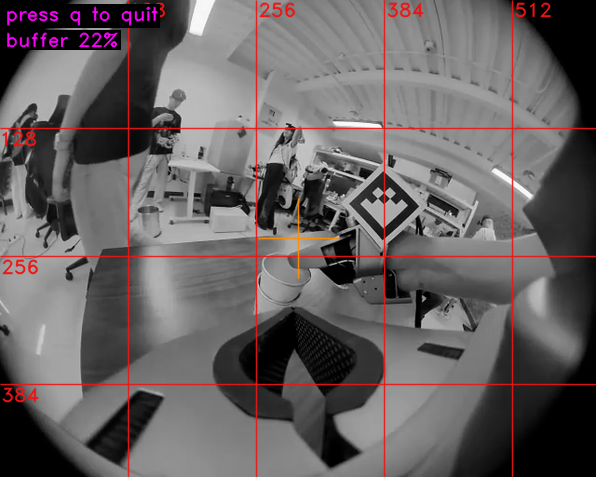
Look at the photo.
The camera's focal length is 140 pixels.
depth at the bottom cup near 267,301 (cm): 19.6
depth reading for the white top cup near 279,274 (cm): 22.1
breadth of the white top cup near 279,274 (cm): 6.0
